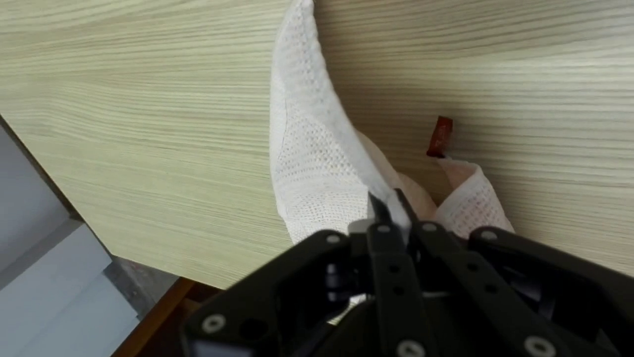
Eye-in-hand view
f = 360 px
What's the depth of the spot at (13,329) in this frame (centimeters)?
198.2 cm
What's the depth of the spot at (15,179) in this frame (centimeters)?
200.7 cm
What's the depth of the spot at (250,25) in this frame (centimeters)?
26.0 cm
What's the depth of the spot at (183,228) in this frame (centimeters)?
50.2 cm
What's the depth of the spot at (599,40) in this frame (centimeters)?
18.0 cm
What's the depth of the spot at (29,123) in this frame (centimeters)?
51.1 cm
